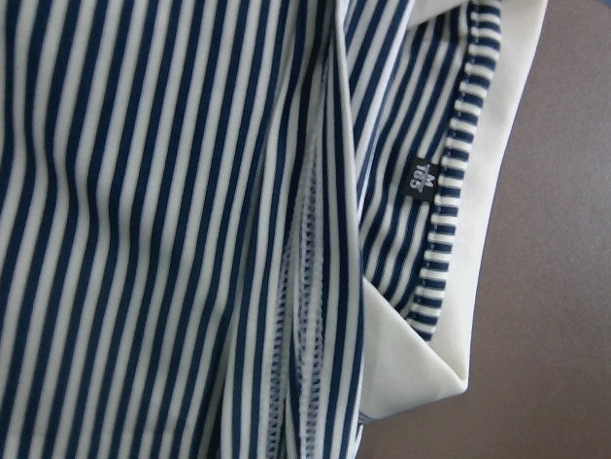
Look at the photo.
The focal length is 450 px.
(1) For this image, determine the depth of the small black size label @ <424, 177>. [cm] Leave out the unit.
Solution: 15.6
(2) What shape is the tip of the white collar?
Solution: The tip of the white collar is a pointed corner.
(3) What is the distance between the camera and the point at <360, 282>? [cm] Leave out the unit.
Solution: 13.8
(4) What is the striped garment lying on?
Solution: The striped garment is lying on a plain brownish-grey surface.
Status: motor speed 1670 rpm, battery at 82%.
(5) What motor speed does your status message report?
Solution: 1670 rpm
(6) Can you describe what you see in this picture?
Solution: A navy and white striped garment with a plain white collar and a small black size tag lies on a brownish-grey surface.
